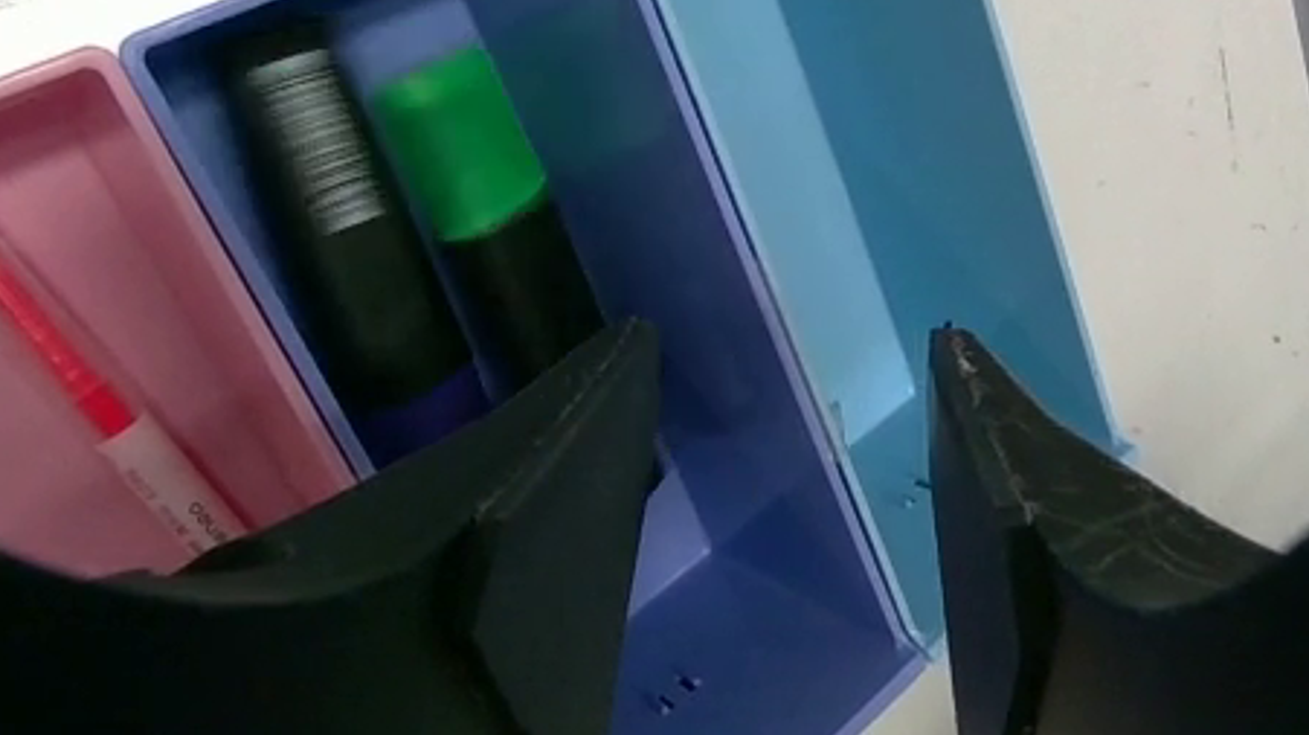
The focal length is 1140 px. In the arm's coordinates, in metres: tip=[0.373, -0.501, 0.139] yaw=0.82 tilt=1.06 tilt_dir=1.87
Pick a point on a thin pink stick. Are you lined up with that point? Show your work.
Thin pink stick: at (103, 405)
Spot straight below the gripper: (471, 297)
Gap right in the picture ≈ -0.061 m
Gap up in the picture ≈ -0.016 m
Picture right, in the arm's axes = (cos(yaw), sin(yaw)) = (cos(0.82), sin(0.82)) = (0.682, 0.731)
Picture up, in the arm's axes = (-sin(yaw), cos(yaw)) = (-0.731, 0.682)
Move = gap right × picture right + gap up × picture up = -0.061 × (0.682, 0.731) + (-0.016) × (-0.731, 0.682) = (-0.030, -0.056) m
Target = tip + move = (0.373, -0.501) + (-0.030, -0.056) = (0.343, -0.557) m
Length of the move = √((-0.030)² + (-0.056)²) = 0.064 m
Lined up (within 0.02 m)? 0.064 ≥ 0.02, so no
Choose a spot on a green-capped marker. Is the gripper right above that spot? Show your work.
Green-capped marker: at (468, 169)
Spot straight below the gripper: (471, 297)
Gap right in the picture ≈ -0.002 m
Gap up in the picture ≈ 0.026 m
Picture right, in the arm's axes = (cos(yaw), sin(yaw)) = (cos(0.82), sin(0.82)) = (0.682, 0.731)
Picture up, in the arm's axes = (-sin(yaw), cos(yaw)) = (-0.731, 0.682)
Move = gap right × picture right + gap up × picture up = -0.002 × (0.682, 0.731) + 0.026 × (-0.731, 0.682) = (-0.020, 0.016) m
Target = tip + move = (0.373, -0.501) + (-0.020, 0.016) = (0.353, -0.485) m
Length of the move = √((-0.020)² + 0.016²) = 0.026 m
Lined up (within 0.02 m)? 0.026 ≥ 0.02, so no
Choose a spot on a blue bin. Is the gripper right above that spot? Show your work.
Blue bin: at (721, 504)
Spot straight below the gripper: (471, 297)
Gap right in the picture ≈ 0.060 m
Gap up in the picture ≈ -0.052 m
Picture right, in the arm's axes = (cos(yaw), sin(yaw)) = (cos(0.82), sin(0.82)) = (0.682, 0.731)
Picture up, in the arm's axes = (-sin(yaw), cos(yaw)) = (-0.731, 0.682)
Move = gap right × picture right + gap up × picture up = 0.060 × (0.682, 0.731) + (-0.052) × (-0.731, 0.682) = (0.079, 0.008) m
Target = tip + move = (0.373, -0.501) + (0.079, 0.008) = (0.452, -0.493) m
Length of the move = √(0.079² + 0.008²) = 0.079 m
Lined up (within 0.02 m)? 0.079 ≥ 0.02, so no
